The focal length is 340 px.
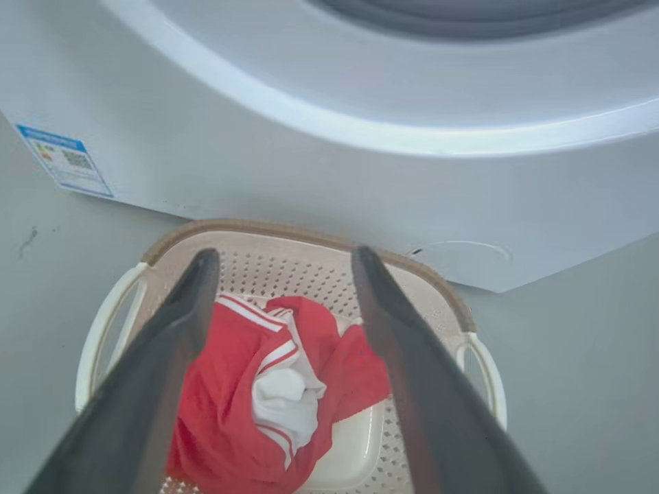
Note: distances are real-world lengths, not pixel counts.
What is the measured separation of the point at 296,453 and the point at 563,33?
35.6 cm

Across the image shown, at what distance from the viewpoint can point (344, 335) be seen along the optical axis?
15.37 inches

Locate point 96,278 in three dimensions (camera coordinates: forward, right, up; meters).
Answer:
(0.390, -0.290, -0.040)

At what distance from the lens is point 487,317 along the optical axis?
508 mm

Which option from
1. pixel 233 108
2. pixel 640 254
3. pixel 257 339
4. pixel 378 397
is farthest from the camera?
pixel 640 254

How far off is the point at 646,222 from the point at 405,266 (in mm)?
209

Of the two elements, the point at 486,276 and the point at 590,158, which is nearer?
the point at 590,158

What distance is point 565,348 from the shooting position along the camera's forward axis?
1.704 ft

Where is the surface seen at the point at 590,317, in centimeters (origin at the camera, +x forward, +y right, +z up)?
(55.7, 40.3, -10.9)

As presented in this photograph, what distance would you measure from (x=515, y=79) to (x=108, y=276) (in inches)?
17.91

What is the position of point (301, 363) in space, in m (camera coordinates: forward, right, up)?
(0.306, -0.026, -0.106)

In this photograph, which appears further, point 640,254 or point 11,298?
point 640,254

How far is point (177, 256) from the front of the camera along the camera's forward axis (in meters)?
0.293

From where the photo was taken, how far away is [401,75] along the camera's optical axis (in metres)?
0.231

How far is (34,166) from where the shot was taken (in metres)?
0.424

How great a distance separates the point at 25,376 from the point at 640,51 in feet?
1.931

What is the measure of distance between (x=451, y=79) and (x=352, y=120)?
0.073 metres

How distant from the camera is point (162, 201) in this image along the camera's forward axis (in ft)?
1.262

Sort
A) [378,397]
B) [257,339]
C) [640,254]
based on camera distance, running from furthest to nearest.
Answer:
[640,254], [378,397], [257,339]

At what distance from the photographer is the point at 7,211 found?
393 mm

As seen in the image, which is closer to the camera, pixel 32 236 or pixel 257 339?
pixel 257 339

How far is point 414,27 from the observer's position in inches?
7.94

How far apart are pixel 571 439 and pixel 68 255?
691 mm
